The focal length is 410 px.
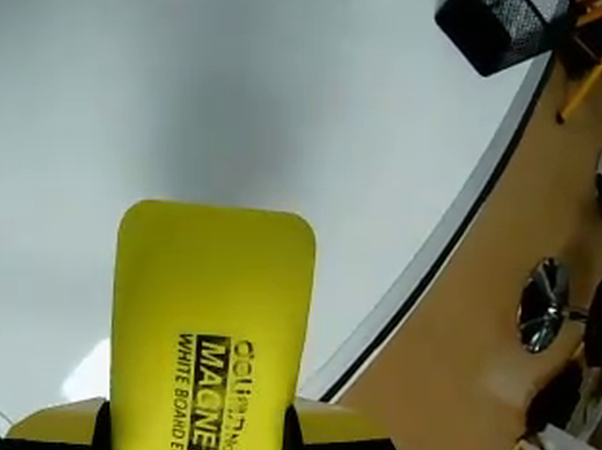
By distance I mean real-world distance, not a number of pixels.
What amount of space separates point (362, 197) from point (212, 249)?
0.196 meters

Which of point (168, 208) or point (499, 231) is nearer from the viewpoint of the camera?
point (168, 208)

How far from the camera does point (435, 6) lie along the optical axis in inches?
12.25

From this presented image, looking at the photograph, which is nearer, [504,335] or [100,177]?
[100,177]

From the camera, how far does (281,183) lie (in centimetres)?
26.5

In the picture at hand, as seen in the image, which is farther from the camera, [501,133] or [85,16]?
[501,133]

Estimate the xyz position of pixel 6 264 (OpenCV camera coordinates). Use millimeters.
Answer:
(-184, 26, 207)

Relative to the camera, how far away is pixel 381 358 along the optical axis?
0.308m

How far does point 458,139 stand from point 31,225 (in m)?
0.324

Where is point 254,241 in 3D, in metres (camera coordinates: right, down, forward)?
(-0.012, 0.004, 0.105)

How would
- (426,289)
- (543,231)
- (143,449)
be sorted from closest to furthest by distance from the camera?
(143,449) → (426,289) → (543,231)

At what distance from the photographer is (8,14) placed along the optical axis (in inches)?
7.95

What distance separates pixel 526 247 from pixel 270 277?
34.4 centimetres

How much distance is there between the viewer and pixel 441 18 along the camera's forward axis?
0.307 metres

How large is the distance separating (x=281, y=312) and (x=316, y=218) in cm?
17.0

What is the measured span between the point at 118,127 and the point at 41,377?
0.175 m

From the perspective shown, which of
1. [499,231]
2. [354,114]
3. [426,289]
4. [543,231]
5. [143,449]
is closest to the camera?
[143,449]

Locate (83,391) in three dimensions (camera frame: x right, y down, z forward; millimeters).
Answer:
(-138, 112, 223)

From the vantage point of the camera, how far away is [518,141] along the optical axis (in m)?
0.348

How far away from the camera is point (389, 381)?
31.1cm

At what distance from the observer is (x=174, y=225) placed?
9.8 cm

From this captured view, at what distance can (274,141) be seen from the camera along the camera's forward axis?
26.3 cm

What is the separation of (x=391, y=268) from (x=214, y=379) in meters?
0.214
